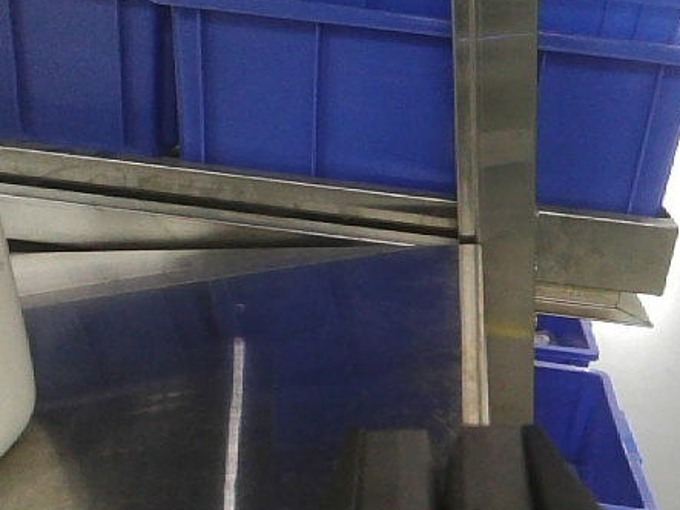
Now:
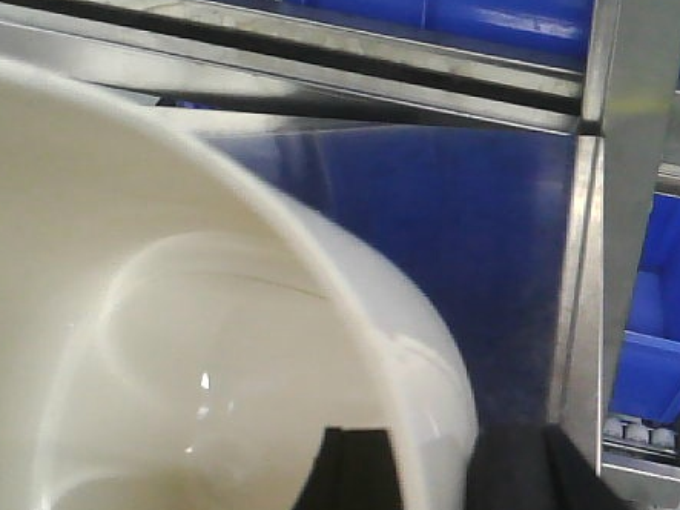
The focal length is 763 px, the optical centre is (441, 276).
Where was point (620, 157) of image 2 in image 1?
[497, 259]
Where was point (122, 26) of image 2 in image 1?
[27, 186]
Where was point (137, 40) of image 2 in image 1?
[42, 194]
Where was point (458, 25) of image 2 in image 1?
[344, 172]
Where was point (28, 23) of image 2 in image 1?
out of view
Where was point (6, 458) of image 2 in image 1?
out of view
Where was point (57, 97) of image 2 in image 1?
out of view
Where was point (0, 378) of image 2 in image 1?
out of view
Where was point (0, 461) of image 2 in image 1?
out of view
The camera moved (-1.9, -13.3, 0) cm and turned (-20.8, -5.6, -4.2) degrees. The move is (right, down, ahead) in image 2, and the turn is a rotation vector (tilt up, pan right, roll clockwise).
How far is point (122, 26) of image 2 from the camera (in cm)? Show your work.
Same point in image 1: (27, 186)
Lens distortion: small
Corrected for the turn = (27, 186) rotated by (20.8, 5.6, 4.2) degrees = (94, -140)
Shift in y = -140 - 26 = -166 px
Pixels from centre = -140 - 276 = -416 px
Depth = (focal length · move down - pixels from centre · move ahead) / shift = (763 · (-13.3) - (-416) · 0) / (-166) = (-10147.9 - 0) / (-166) = -10147.9 / (-166) = 61.1 cm
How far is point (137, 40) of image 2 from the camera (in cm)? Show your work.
Same point in image 1: (42, 194)
Lens distortion: small
Corrected for the turn = (42, 194) rotated by (20.8, 5.6, 4.2) degrees = (111, -130)
Shift in y = -130 - 40 = -170 px
Pixels from centre = -130 - 276 = -406 px
Depth = (focal length · move down - pixels from centre · move ahead) / shift = (763 · (-13.3) - (-406) · 0) / (-170) = (-10147.9 - 0) / (-170) = -10147.9 / (-170) = 59.7 cm
